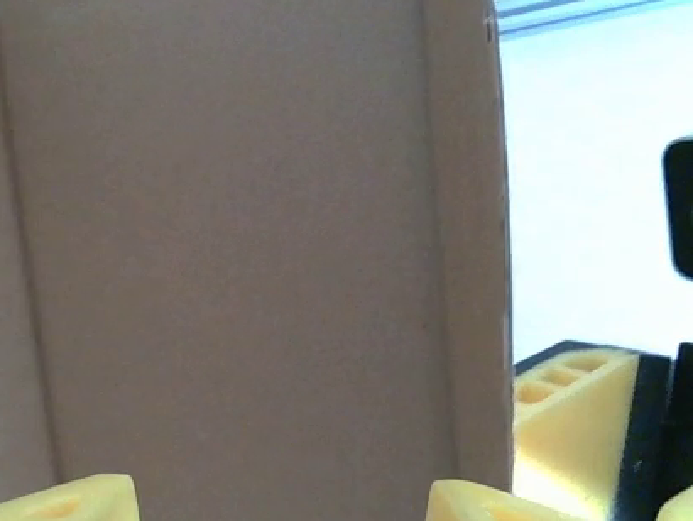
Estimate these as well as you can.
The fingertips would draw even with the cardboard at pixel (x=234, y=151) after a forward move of 0.114 meters.
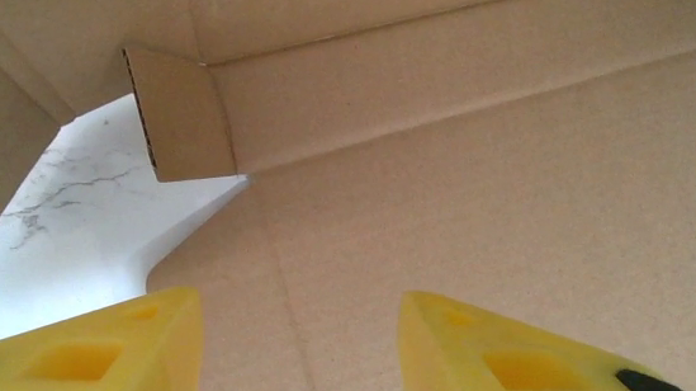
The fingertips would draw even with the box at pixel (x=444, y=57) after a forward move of 0.138 meters.
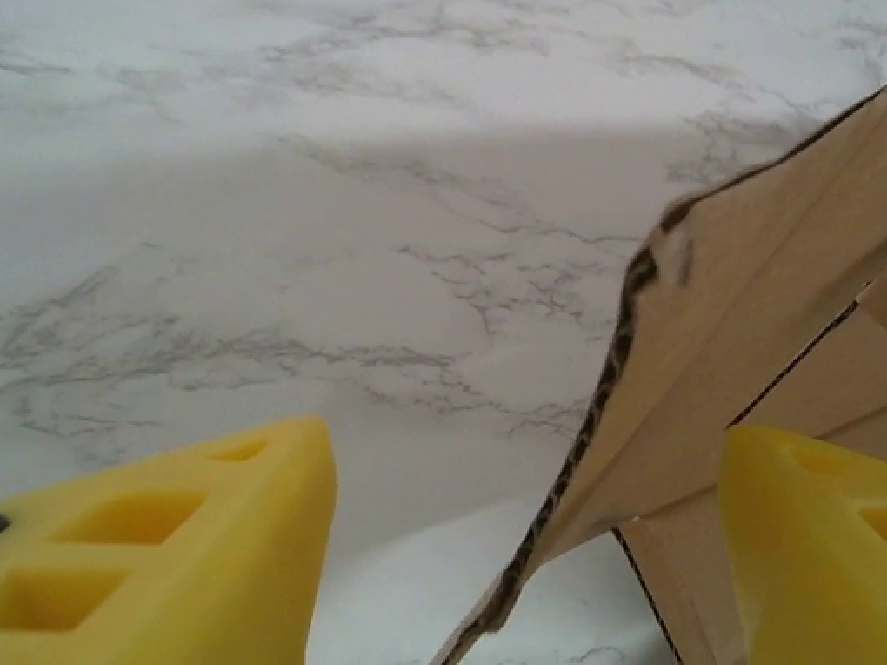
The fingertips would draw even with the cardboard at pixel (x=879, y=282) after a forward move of 0.036 meters.
